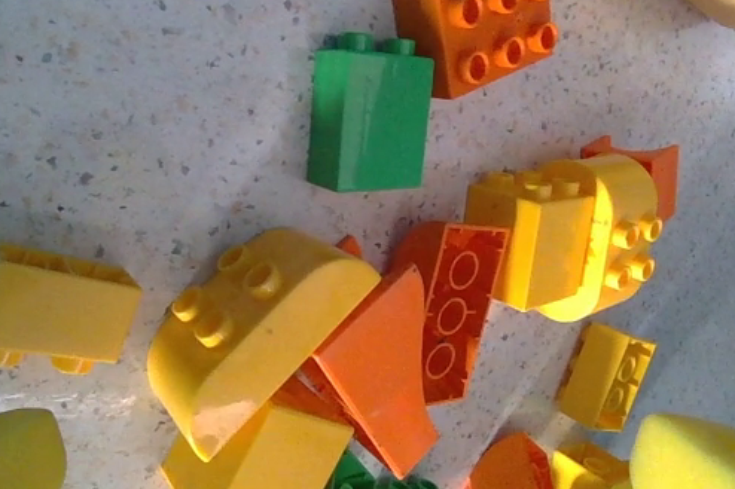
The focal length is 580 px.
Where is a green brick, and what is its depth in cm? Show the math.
Pixel: (372, 92)
Endpoints: (365, 190), (375, 47)
Size in the image = √((375 - 365)² + (190 - 47)²) = 143 px
True size ≈ 3.9 cm
Depth = focal length · true size / size in the image = 580 · 3.9 / 143 = 15.8 cm
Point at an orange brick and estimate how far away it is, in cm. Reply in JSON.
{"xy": [484, 26], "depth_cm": 16.8}
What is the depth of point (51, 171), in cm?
13.1
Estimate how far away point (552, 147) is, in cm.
23.4
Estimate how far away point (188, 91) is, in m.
0.144
